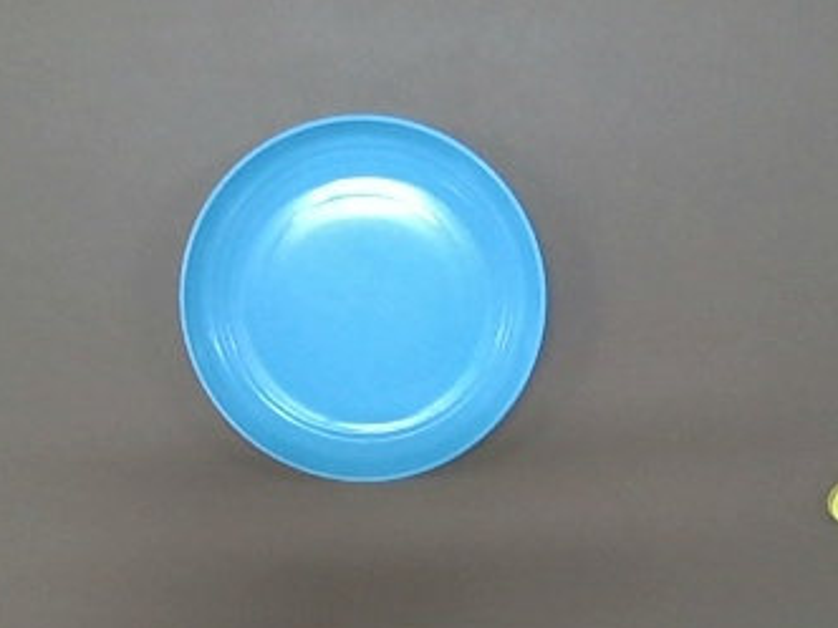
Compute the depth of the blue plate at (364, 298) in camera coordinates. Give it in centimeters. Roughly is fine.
~54 centimeters
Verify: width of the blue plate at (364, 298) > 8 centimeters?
yes
